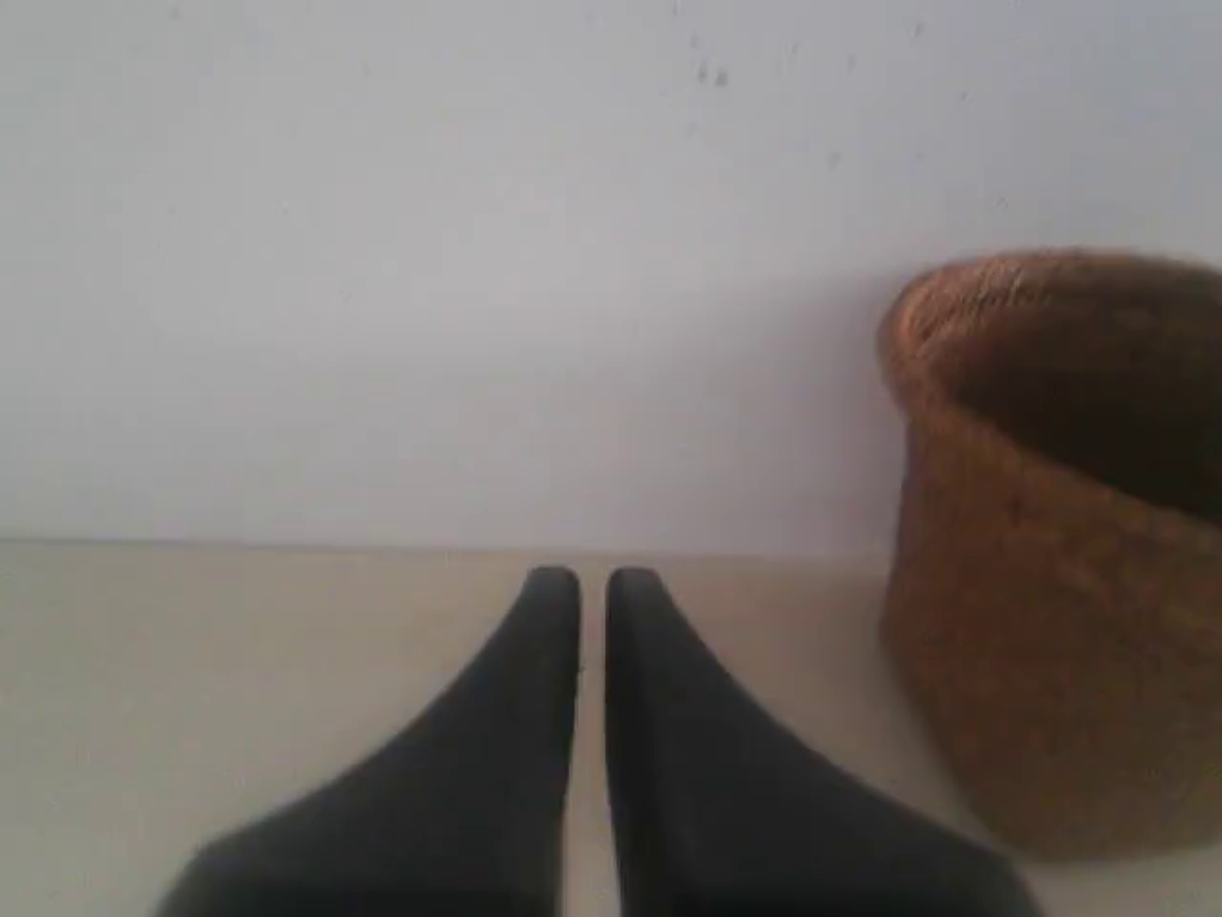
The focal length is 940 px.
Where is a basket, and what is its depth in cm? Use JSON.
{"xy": [1054, 612], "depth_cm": 37.6}
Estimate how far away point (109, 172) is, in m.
0.49
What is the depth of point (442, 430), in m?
0.57
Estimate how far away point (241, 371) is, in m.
0.55
